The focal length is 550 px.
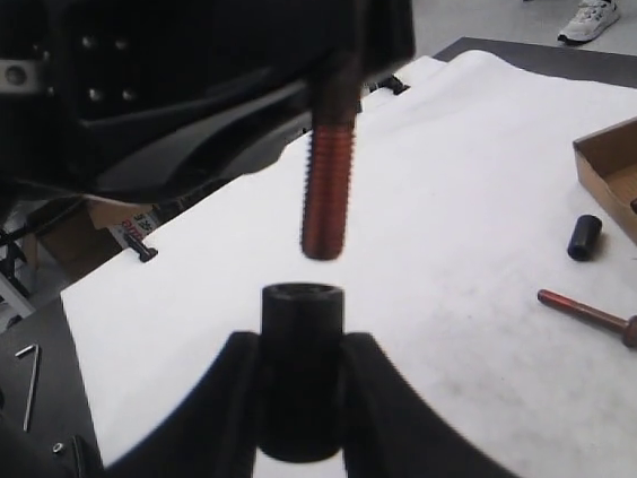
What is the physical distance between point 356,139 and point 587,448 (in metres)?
0.47

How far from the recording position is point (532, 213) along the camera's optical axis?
0.48m

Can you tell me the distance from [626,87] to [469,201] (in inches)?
8.48

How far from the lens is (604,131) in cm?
45.8

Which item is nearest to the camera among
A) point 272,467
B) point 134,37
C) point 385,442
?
point 385,442

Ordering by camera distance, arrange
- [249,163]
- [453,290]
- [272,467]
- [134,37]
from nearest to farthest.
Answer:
[134,37] → [249,163] → [272,467] → [453,290]

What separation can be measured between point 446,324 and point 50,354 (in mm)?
426

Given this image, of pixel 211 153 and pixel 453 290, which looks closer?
pixel 211 153

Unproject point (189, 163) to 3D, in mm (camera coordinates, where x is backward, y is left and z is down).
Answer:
(-140, 33, -19)

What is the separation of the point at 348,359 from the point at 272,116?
0.185 ft

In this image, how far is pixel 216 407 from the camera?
8.5cm

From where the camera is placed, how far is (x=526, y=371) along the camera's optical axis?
0.37 m

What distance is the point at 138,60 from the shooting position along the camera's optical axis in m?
0.13

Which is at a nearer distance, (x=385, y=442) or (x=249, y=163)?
(x=385, y=442)

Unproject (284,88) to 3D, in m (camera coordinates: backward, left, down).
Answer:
(-0.109, 0.007, -0.030)

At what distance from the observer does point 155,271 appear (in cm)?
64.3

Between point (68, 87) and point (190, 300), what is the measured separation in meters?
0.46

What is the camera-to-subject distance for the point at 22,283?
104.74 inches

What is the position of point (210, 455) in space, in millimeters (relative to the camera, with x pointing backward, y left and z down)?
(-72, 14, 28)

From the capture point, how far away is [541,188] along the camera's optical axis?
499 millimetres

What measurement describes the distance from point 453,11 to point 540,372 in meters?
3.25

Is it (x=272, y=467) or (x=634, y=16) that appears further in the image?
(x=634, y=16)

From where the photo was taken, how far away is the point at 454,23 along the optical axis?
3.06 meters
